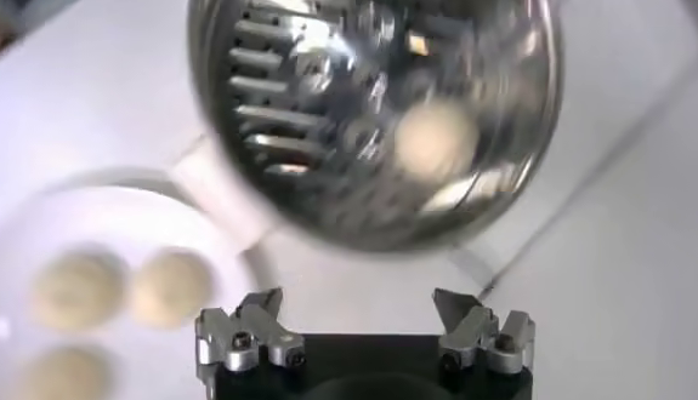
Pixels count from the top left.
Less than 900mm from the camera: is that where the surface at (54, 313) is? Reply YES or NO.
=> YES.
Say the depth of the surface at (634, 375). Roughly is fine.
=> 24in.
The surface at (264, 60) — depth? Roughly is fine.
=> 14in.
